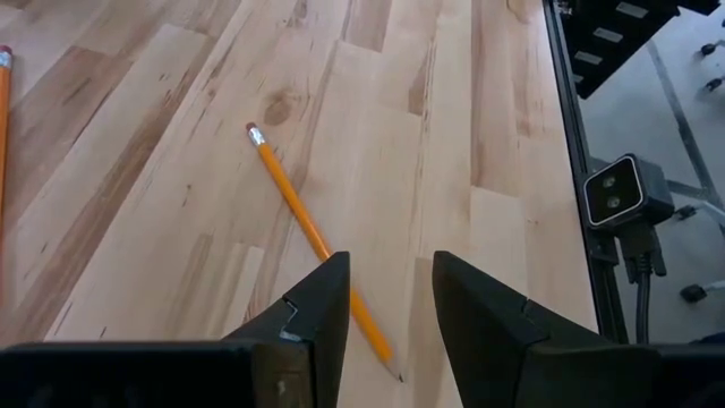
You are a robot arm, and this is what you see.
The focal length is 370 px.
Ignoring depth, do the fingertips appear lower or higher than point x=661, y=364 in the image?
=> higher
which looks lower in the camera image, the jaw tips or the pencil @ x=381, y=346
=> the pencil @ x=381, y=346
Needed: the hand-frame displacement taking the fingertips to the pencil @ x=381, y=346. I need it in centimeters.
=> 0.1 to the left, 9.1 down and 7.4 forward
